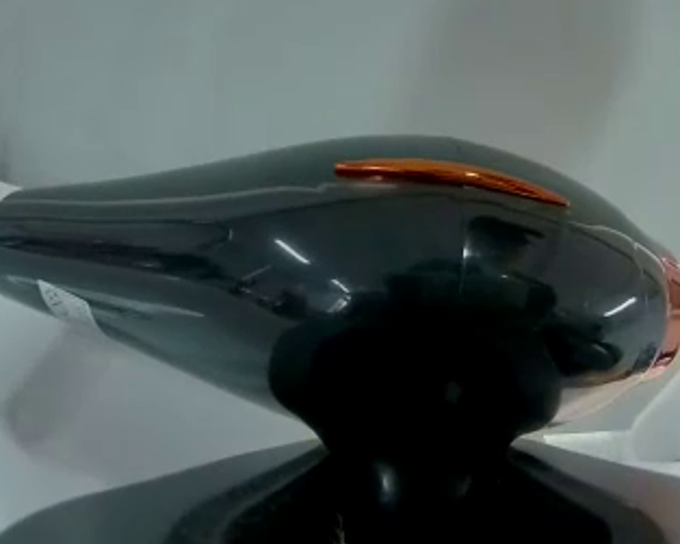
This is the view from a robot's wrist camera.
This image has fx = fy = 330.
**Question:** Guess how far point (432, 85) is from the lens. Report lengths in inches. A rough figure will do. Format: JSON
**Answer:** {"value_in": 11}

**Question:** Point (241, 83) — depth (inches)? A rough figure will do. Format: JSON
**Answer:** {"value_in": 11}

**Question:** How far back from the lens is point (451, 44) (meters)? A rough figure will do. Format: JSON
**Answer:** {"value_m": 0.25}

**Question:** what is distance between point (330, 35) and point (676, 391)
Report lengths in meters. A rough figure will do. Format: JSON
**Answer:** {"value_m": 1.07}

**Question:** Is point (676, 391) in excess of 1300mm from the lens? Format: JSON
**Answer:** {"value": false}

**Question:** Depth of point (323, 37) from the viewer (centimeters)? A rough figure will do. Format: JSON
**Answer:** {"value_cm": 26}

